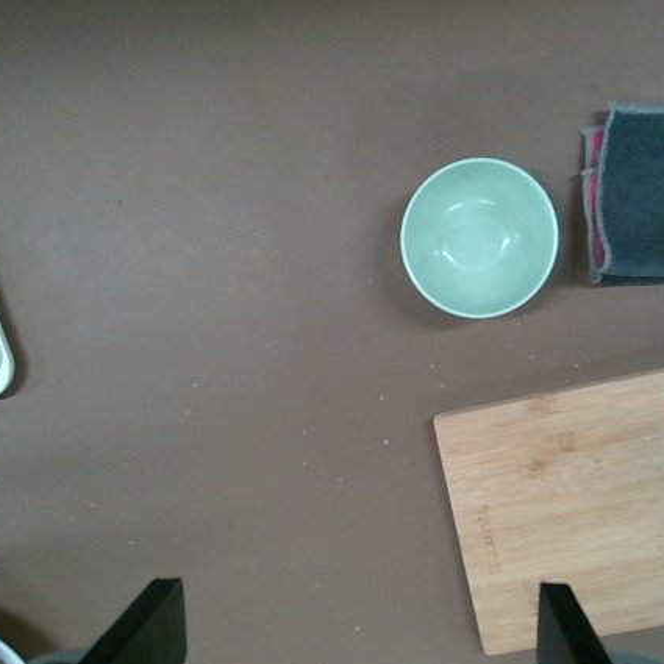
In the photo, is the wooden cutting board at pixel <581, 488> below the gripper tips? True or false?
false
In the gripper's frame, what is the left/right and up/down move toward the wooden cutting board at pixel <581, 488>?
right 16.9 cm, down 8.1 cm
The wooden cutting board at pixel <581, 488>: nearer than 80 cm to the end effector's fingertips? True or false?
true
